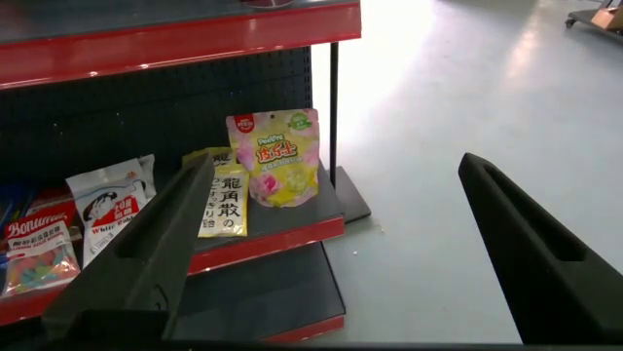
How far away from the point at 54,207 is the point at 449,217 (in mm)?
1293

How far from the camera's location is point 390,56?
7.175 ft

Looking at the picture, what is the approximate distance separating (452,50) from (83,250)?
2.423 metres

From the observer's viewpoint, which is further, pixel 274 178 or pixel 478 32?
pixel 478 32

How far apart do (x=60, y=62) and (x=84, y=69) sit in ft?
0.066

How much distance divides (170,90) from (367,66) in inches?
64.12

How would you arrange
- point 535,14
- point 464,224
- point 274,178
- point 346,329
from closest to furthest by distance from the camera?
point 274,178, point 346,329, point 464,224, point 535,14

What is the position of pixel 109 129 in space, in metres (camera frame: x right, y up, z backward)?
(-0.459, 0.108, -0.719)

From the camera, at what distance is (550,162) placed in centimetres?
158.5

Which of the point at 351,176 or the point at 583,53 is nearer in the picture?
the point at 351,176

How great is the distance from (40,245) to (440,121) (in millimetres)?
1730

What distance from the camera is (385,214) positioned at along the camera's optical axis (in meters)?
1.320

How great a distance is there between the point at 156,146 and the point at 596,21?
3.293 meters

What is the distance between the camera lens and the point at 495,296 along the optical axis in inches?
43.76

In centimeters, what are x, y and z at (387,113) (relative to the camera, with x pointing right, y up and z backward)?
(42.1, 35.2, -177.8)

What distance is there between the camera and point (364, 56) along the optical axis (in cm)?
218.2

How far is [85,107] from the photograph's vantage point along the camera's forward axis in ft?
2.203

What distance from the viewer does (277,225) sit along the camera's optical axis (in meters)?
0.666

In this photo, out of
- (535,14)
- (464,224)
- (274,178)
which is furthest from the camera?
(535,14)

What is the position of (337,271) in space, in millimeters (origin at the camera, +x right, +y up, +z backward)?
(89, -337, -1141)

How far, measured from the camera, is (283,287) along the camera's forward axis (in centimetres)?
99.4

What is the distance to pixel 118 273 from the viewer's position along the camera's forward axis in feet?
0.242

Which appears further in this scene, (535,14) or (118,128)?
(535,14)
